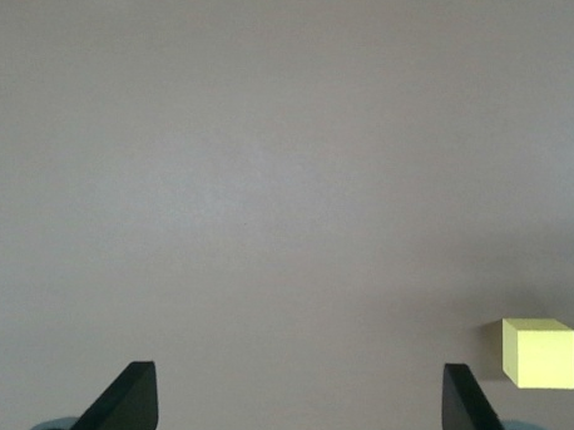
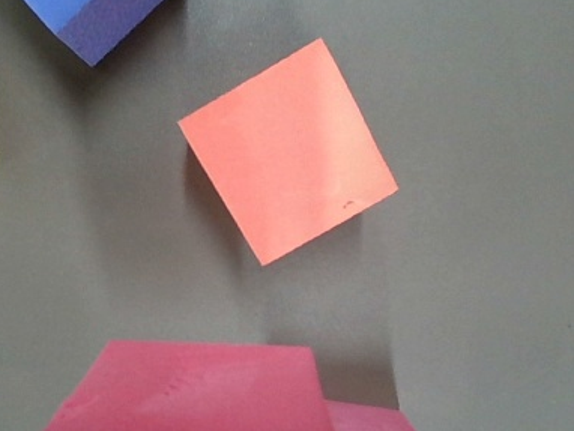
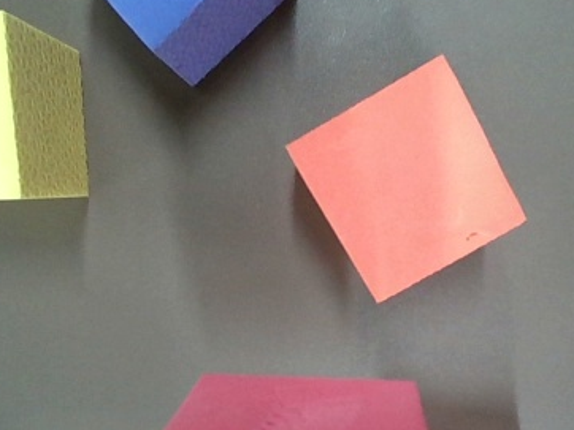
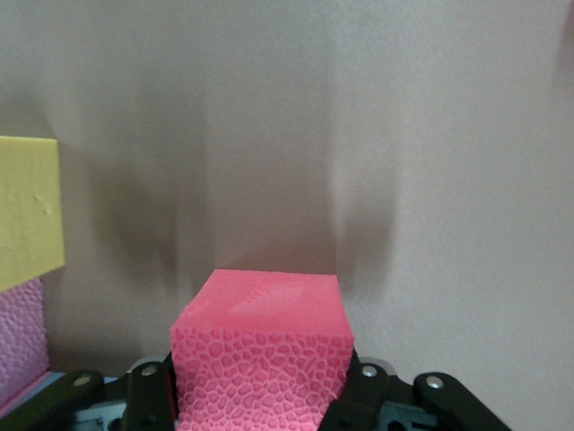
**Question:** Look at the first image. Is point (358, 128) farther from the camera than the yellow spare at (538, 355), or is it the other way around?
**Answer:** point (358, 128)

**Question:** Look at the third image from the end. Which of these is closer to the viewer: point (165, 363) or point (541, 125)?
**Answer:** point (165, 363)

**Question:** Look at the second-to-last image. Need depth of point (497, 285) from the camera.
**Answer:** 26.3 cm

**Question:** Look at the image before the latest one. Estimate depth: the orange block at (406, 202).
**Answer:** 20.5 cm

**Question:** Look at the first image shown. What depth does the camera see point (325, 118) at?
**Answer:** 60.1 cm

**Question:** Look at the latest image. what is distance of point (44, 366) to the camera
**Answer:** 18.3 cm

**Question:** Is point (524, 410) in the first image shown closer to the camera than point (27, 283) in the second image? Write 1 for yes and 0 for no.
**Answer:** 0

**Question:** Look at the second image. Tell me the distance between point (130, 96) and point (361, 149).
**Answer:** 11.4 cm

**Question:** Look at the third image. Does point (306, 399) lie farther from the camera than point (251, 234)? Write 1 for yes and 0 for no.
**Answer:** 0

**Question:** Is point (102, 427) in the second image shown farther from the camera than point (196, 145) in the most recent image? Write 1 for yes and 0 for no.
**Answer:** 0

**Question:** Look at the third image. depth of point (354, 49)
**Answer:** 26.4 cm

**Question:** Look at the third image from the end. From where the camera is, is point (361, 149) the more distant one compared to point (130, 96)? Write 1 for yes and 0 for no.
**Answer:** 0

